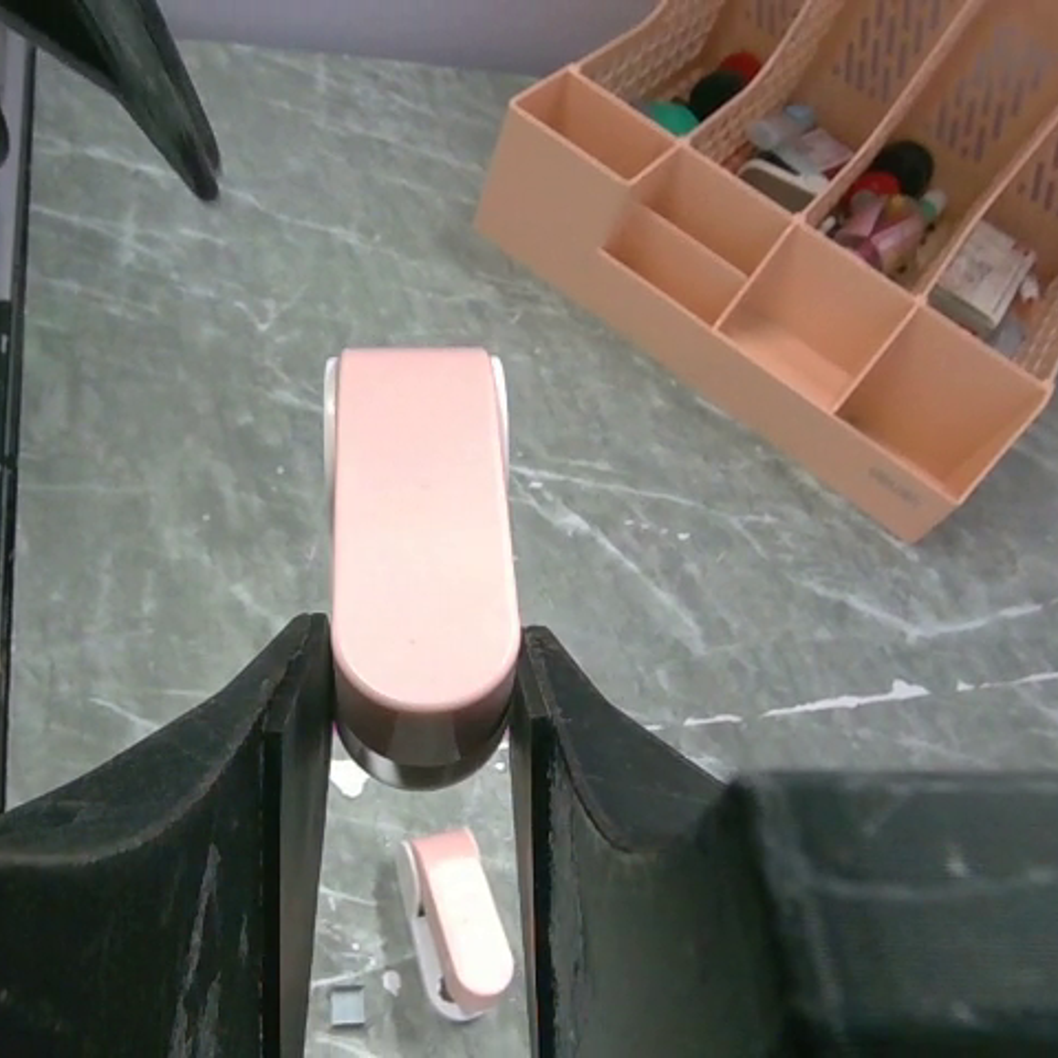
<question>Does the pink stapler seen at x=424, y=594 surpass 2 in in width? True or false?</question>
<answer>false</answer>
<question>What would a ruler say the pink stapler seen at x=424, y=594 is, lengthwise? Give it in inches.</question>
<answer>roughly 2.4 in</answer>
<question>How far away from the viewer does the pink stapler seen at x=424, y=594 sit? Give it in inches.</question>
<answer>roughly 4.5 in</answer>
